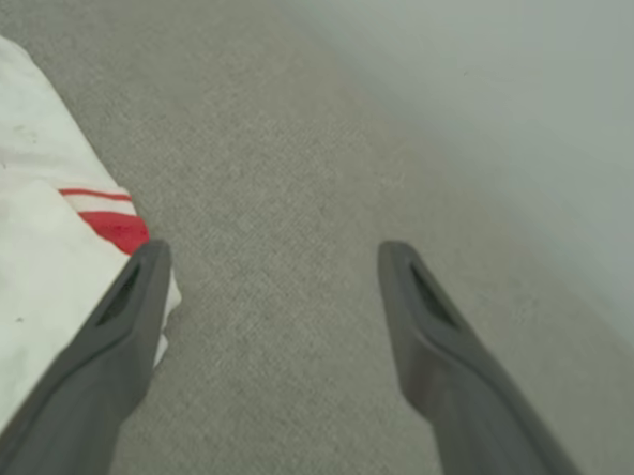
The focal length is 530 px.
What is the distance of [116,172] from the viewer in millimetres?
251

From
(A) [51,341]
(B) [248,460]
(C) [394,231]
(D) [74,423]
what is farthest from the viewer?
(C) [394,231]

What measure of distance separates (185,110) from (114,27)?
2.65 inches

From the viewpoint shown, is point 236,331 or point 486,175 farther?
point 486,175

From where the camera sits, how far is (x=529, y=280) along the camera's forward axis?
14.27 inches

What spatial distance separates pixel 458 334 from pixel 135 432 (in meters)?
0.170

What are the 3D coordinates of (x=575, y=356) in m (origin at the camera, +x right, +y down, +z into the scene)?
(0.166, 0.077, 0.352)

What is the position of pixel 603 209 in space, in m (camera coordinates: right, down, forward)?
(0.260, -0.026, 0.498)

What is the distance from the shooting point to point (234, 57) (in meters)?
0.325

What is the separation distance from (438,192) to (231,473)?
0.738ft

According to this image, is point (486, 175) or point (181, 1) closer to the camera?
point (181, 1)

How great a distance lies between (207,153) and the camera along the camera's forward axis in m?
0.280

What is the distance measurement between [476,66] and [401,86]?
7.8 centimetres

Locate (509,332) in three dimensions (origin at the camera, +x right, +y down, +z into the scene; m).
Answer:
(0.116, 0.057, 0.330)

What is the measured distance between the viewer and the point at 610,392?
1.165ft

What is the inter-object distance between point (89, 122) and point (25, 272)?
0.109m

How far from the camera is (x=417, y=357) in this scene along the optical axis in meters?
0.085

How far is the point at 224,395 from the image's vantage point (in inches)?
9.05

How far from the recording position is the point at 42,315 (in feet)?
0.536

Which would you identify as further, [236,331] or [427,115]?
[427,115]

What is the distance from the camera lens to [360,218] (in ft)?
1.019

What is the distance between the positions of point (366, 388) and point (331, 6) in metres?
0.395

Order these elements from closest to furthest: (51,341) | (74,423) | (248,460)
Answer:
(74,423)
(51,341)
(248,460)
